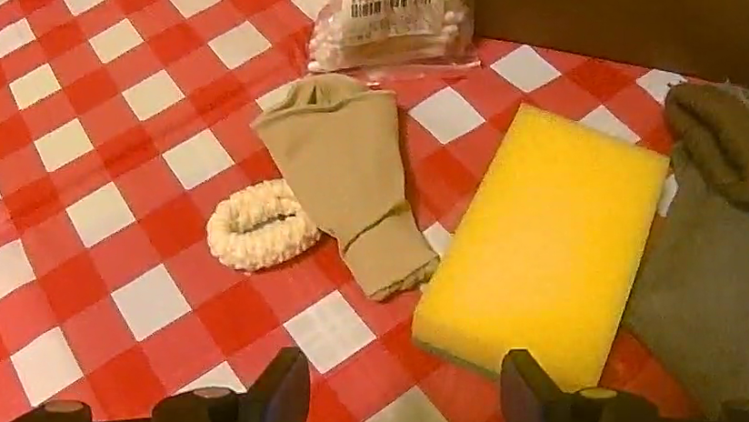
**A person stands across from the camera looking straight at it. To that person, is the yellow sponge at [539, 266] on the right or left side of the cream fuzzy scrunchie at [255, 229]?**
left

**If this photo were flipped vertically, which side would the grey cloth at [725, 291] be on, left or right?**
right

**Mirror this picture across its vertical midline: is the yellow sponge at [539, 266] now right or left of centre?**
left

**Which side, right or left, should the arm veer to avoid clipping the grey cloth at [725, 291]?**
left

